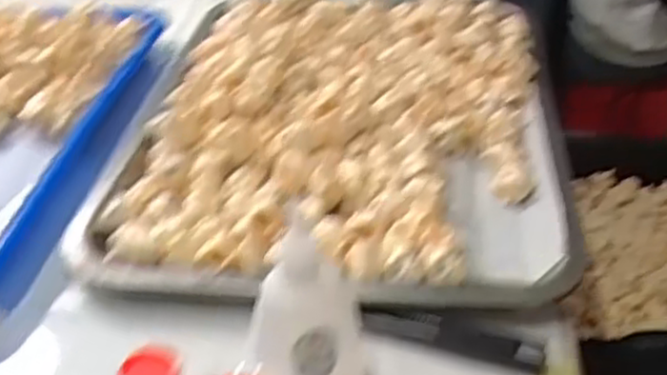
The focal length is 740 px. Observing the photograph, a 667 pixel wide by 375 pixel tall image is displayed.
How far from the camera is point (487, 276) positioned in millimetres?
371

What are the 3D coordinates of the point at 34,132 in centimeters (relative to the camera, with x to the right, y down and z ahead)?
(-18.8, -3.5, 47.0)

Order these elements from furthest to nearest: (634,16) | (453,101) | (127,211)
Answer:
1. (634,16)
2. (453,101)
3. (127,211)

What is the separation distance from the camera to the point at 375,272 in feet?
1.17

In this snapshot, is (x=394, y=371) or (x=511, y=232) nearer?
(x=394, y=371)

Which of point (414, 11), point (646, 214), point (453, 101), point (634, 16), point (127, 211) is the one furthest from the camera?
point (634, 16)

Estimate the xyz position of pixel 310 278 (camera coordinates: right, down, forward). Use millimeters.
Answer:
(-9, 34, 281)

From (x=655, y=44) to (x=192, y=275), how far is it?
2.858 feet

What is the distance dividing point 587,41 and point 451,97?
617mm

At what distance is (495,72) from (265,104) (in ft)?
0.52

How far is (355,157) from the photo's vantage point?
42.8 cm

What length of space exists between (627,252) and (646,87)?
47.8cm

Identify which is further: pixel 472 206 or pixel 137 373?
pixel 472 206

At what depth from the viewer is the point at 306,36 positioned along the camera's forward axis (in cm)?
54.0

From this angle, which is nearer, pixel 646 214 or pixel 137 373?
pixel 137 373

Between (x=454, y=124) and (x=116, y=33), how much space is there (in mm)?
271

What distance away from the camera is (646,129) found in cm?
111.5

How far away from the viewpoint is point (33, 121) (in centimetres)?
47.1

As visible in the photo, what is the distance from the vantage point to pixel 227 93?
46.6 centimetres

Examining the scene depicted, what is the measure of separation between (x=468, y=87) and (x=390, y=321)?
0.681 ft

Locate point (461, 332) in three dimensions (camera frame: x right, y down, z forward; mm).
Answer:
(58, 66, 337)

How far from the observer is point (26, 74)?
19.63 inches

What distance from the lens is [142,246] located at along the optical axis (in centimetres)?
37.0
